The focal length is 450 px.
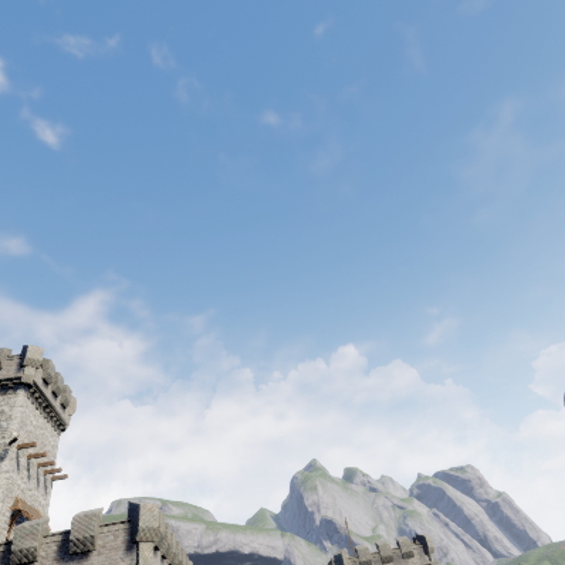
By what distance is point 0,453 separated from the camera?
35181 mm

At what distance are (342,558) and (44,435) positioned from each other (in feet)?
117

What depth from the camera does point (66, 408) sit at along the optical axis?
45.8 m

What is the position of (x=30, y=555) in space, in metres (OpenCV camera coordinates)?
(-13.62, 14.44, 26.14)

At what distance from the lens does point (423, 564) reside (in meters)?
55.5

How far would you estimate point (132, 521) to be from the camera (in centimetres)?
2755

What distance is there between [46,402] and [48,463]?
5054mm

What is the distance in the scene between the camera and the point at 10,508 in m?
34.9

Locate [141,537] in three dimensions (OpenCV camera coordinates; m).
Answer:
(-7.91, 13.92, 26.96)

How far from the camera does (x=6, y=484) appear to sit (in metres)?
34.5

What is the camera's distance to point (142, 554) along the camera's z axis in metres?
26.7

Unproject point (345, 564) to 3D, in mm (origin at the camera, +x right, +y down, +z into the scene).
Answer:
(7136, 31270, 54891)

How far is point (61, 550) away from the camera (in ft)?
87.6

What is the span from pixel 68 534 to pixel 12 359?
1788cm

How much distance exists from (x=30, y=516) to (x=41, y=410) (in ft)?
27.1

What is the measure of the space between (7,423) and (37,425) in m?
4.33

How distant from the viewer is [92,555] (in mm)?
26601
